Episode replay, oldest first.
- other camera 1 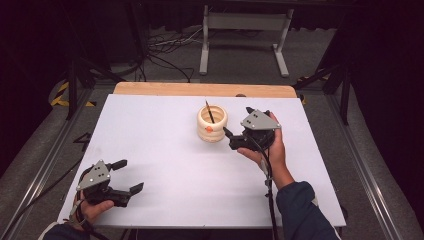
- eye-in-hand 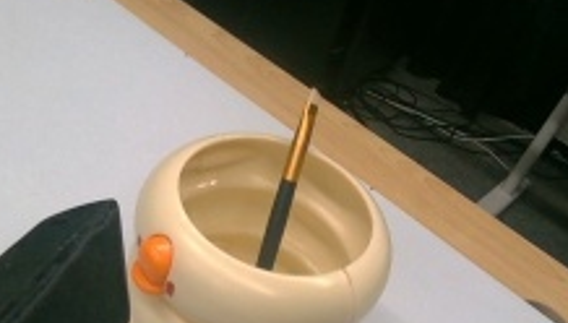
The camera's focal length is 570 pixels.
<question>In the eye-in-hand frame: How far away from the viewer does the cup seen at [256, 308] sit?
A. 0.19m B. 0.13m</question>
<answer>A. 0.19m</answer>
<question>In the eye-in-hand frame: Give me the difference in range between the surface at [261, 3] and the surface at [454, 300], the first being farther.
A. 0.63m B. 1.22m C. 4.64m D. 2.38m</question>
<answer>B. 1.22m</answer>
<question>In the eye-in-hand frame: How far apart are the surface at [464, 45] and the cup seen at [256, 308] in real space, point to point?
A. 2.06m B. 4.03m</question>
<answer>A. 2.06m</answer>
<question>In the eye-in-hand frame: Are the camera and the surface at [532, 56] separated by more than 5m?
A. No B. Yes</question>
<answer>A. No</answer>
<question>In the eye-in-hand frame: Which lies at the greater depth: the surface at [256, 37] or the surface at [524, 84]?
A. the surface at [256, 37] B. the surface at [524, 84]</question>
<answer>B. the surface at [524, 84]</answer>
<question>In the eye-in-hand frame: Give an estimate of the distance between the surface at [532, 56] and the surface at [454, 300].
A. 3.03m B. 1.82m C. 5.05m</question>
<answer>B. 1.82m</answer>
